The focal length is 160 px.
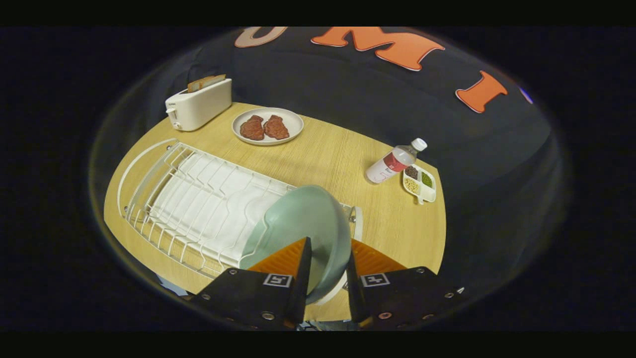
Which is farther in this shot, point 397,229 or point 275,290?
point 397,229

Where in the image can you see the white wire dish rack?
[194,199]

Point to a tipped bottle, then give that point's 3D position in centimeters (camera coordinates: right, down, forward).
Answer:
(395, 162), at (16.0, -5.9, 33.1)

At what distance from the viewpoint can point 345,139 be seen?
1.530ft

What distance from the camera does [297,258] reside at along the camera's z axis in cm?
10.5

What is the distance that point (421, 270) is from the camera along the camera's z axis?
0.223 feet

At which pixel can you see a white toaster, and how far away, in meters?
[198,105], 0.271 meters

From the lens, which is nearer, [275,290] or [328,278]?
[275,290]

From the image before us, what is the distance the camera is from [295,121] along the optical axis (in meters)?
0.420

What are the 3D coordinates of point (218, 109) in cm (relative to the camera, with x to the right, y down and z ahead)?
(-31.5, -26.3, 36.4)

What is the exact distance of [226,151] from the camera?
0.346 m

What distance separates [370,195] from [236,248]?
13.62 inches

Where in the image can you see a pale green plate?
(300,219)

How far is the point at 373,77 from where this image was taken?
1.095ft

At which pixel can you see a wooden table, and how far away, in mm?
(328,154), 426 mm

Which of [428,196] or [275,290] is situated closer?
[275,290]

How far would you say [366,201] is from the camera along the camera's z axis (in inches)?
15.99

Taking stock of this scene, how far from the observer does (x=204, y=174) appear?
0.967 ft

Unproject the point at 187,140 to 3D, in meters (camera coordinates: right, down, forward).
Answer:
(-0.377, -0.144, 0.318)

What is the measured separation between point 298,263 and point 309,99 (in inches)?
19.91

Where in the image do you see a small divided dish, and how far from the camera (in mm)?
(420,182), 477 mm

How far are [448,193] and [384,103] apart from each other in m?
0.681

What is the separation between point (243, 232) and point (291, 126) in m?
0.330
